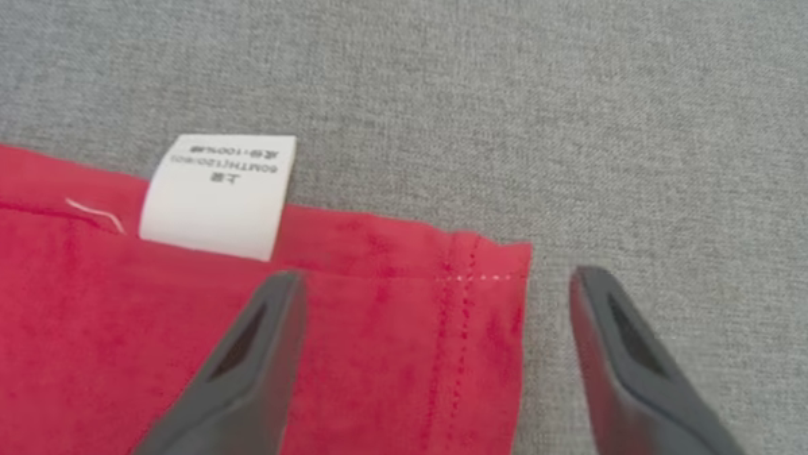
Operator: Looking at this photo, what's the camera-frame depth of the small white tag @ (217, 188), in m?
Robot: Around 0.140 metres.
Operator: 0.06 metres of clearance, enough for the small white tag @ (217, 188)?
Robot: Yes.
